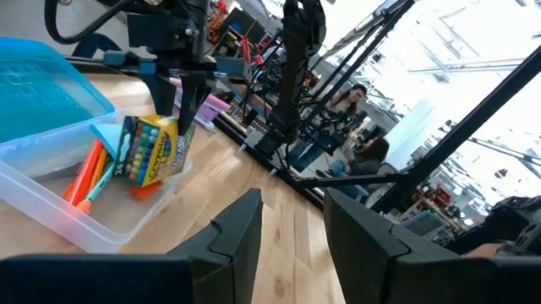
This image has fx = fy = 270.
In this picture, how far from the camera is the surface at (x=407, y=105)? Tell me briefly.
Depth: 4.27 m.

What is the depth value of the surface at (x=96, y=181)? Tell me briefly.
Close to 0.28 m.

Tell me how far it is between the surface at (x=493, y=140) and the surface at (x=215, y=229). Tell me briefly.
Estimated: 4.93 m.

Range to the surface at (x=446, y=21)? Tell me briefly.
3.71 m or so.

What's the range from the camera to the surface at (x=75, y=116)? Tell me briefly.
About 0.37 m.

